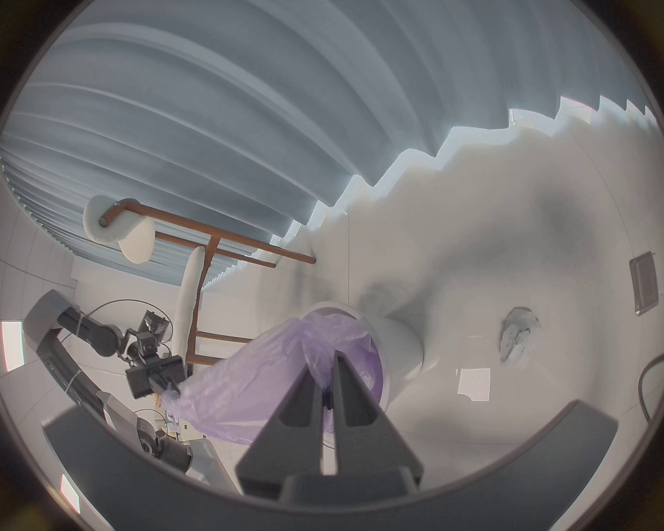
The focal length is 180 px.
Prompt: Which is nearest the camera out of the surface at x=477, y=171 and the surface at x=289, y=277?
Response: The surface at x=477, y=171

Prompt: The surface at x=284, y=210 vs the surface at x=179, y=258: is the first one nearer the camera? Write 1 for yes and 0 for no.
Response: 1

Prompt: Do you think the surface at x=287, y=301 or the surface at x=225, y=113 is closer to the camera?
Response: The surface at x=225, y=113

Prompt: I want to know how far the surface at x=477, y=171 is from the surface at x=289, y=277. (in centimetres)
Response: 82.3 centimetres

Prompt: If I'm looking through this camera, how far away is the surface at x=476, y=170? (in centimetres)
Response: 36.1 centimetres

